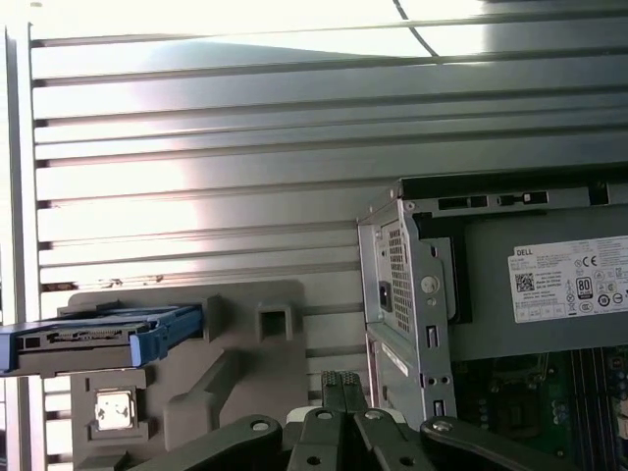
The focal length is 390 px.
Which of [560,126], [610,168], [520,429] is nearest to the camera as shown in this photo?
[610,168]

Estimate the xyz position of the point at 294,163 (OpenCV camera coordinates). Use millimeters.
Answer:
(-19, -76, 379)

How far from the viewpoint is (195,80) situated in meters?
0.381

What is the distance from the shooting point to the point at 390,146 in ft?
1.254

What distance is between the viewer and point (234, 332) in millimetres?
363

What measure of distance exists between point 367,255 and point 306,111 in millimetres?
154

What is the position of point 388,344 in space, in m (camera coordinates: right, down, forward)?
(0.052, 0.074, 0.274)

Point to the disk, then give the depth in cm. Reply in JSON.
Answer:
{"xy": [97, 339], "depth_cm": 21.3}

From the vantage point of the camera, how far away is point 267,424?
0.104 m

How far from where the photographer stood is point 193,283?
372 mm

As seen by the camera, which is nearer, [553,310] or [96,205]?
[553,310]

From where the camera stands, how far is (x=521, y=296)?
21.6 cm

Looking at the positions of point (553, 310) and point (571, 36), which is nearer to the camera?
point (553, 310)

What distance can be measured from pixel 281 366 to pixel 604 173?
29.0 centimetres

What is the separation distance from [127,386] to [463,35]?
469 millimetres

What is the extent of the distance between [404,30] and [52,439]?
52.2 cm

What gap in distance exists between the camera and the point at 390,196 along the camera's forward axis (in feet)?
0.750

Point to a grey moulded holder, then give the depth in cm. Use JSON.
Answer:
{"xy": [244, 363], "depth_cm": 36.2}

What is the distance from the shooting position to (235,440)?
0.314ft
